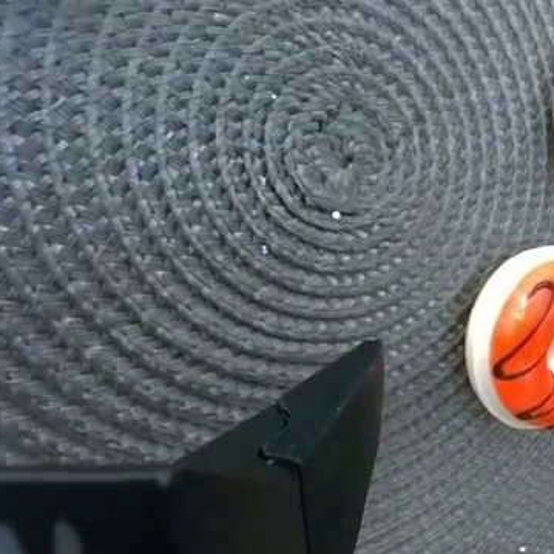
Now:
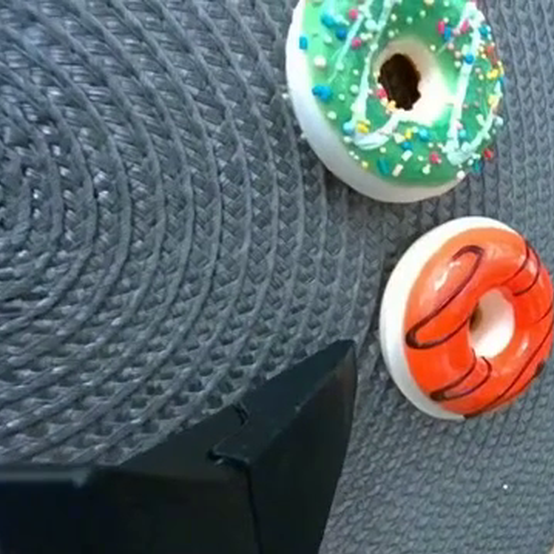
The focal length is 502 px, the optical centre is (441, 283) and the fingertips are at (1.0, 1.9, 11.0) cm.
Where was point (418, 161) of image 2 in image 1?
out of view
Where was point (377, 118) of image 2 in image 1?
out of view
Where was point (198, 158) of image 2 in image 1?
[492, 154]
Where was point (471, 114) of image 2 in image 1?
out of view
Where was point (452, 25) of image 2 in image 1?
out of view
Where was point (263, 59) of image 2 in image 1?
[536, 86]
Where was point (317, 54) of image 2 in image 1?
out of view
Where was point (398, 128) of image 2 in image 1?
out of view
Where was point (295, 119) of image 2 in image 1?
out of view
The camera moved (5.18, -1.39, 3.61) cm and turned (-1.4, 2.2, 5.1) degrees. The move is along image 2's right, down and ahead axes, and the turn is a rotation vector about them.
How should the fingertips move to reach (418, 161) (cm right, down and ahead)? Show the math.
Same point in image 1: out of view, so can't triangulate
Depth ≈ 10.3 cm
Right of the camera = (x − centre x) × depth ÷ focal length = (418 − 441) × 10.3 ÷ 502 = -0.5 cm
Down from the camera = (y − centre y) × depth ÷ focal length = (161 − 283) × 10.3 ÷ 502 = -2.5 cm
Offset = (right, down, depth) − fingertips = (-0.5, -2.5, 10.3) − (1.0, 1.9, 11.0) = (-1.5, -4.4, -0.7) cm
Between the fingers? no
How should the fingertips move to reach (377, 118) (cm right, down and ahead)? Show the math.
Same point in image 1: out of view, so can't triangulate
Depth ≈ 9.6 cm
Right of the camera = (x − centre x) × depth ÷ focal length = (377 − 441) × 9.6 ÷ 502 = -1.2 cm
Down from the camera = (y − centre y) × depth ÷ focal length = (118 − 283) × 9.6 ÷ 502 = -3.2 cm
Offset = (right, down, depth) − fingertips = (-1.2, -3.2, 9.6) − (1.0, 1.9, 11.0) = (-2.2, -5.1, -1.4) cm
Between the fingers? no
